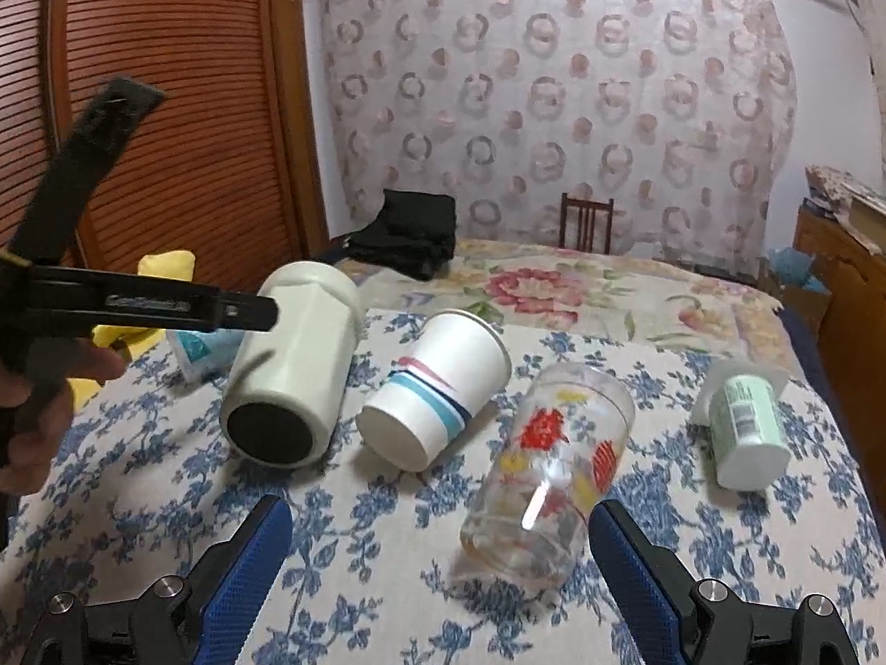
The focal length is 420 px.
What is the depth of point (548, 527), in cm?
15.5
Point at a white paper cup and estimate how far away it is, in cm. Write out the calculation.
Position in the image: (457, 365)
Endpoints: (385, 458), (488, 324)
Apparent size = sqrt((488 - 385)^2 + (458 - 324)^2) = 169 px
True size: about 9.9 cm
Depth = focal length * true size / apparent size = 420 * 9.9 / 169 = 24.6 cm
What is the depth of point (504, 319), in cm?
94.1
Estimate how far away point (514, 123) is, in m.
1.633
